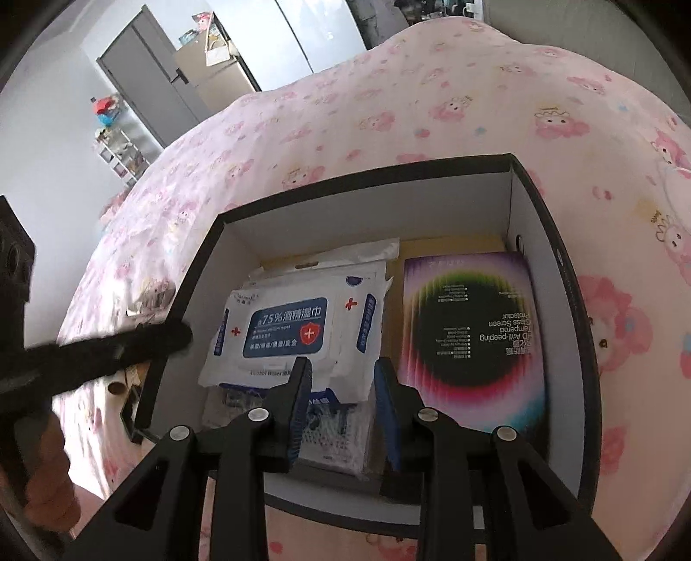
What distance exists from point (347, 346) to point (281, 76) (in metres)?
1.883

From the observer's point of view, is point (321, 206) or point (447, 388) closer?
point (447, 388)

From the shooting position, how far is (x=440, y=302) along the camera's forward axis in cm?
18.0

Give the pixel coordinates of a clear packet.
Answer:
[333, 427]

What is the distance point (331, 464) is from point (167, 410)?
146 mm

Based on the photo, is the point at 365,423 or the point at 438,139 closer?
the point at 365,423

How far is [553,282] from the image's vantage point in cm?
12.3

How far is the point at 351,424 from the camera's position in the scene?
16.1cm

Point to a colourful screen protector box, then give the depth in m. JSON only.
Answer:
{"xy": [471, 341], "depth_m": 0.158}

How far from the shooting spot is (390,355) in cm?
17.6

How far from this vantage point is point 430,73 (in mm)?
418

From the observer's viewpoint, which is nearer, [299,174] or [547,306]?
[547,306]

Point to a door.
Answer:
(147,74)

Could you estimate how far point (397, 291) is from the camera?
20.0cm

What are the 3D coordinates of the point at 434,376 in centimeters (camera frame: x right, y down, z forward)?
(5.9, 5.1, 15.6)

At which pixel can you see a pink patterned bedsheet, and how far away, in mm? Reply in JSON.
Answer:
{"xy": [389, 99], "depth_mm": 452}

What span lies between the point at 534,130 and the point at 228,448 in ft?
1.294

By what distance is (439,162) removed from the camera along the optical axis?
17.1 centimetres

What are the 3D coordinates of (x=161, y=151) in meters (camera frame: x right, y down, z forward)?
(-1.897, -1.519, 2.028)

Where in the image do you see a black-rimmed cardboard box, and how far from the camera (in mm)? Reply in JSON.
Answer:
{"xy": [367, 177], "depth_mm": 195}

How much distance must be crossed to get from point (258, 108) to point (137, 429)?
0.900 metres

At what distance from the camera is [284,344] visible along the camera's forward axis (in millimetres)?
183
